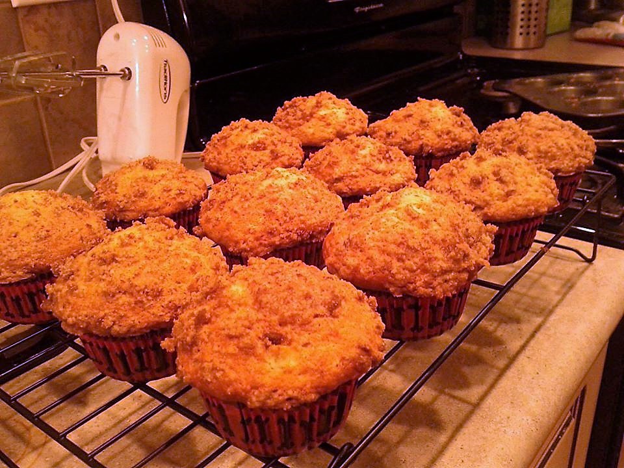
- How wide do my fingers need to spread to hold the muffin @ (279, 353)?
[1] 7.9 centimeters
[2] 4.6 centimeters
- [1] 7.9 centimeters
